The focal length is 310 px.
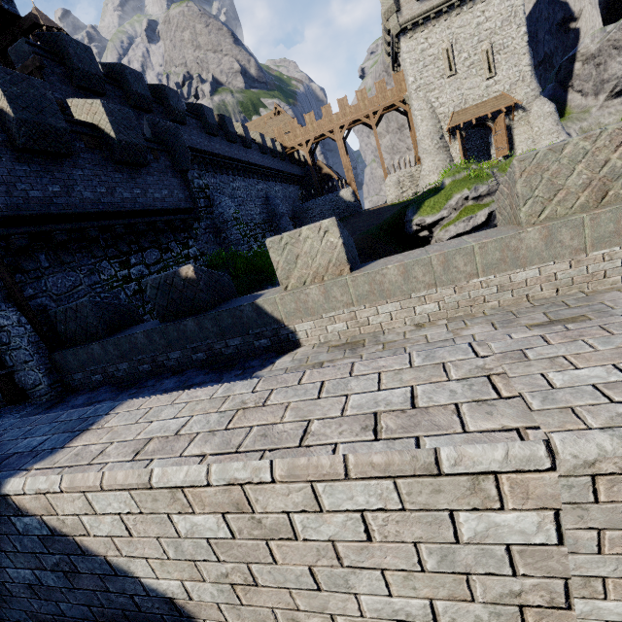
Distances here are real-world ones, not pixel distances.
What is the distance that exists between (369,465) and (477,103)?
122 feet

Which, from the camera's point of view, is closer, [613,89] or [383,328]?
[383,328]

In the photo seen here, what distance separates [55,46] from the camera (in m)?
12.5

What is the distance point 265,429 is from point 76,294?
957cm

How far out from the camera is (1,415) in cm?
764

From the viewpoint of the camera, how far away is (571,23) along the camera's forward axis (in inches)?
1656

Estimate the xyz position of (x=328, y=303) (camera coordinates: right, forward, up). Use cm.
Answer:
(31, 539, 13)

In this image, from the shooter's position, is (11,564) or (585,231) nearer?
(11,564)

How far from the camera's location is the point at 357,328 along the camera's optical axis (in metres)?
5.43

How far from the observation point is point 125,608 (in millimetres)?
2307

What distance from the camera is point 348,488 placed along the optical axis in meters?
1.40

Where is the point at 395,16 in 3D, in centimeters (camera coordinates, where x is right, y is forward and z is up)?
(753, 2786, 2642)

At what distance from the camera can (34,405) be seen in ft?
24.7

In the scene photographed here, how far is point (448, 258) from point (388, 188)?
34.1 metres

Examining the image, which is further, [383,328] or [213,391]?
[383,328]

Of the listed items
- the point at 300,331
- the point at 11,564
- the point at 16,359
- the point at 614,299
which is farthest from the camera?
the point at 16,359

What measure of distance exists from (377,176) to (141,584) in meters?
87.1

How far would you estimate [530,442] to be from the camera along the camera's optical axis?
1169 millimetres

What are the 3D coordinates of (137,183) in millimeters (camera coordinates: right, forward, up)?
(-6271, 11242, 4620)

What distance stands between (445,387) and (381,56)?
7638 centimetres

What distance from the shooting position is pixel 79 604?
248cm

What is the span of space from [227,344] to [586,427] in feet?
18.8

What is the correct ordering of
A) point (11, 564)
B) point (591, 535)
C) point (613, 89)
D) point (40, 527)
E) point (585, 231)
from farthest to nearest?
point (613, 89)
point (585, 231)
point (11, 564)
point (40, 527)
point (591, 535)
